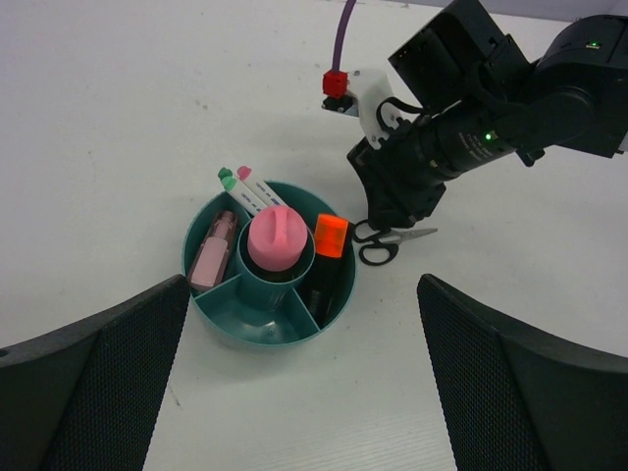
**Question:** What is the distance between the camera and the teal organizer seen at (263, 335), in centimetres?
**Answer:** Roughly 37.3 centimetres from the viewpoint.

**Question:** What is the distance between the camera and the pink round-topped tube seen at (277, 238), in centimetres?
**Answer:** Roughly 26.0 centimetres from the viewpoint.

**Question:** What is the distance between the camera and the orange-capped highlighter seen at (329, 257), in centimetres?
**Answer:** Roughly 32.6 centimetres from the viewpoint.

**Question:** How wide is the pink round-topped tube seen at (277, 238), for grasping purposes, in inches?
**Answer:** I'd put it at 1.6 inches.

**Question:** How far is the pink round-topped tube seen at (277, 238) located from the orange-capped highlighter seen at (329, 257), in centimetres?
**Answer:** That's roughly 7.8 centimetres.

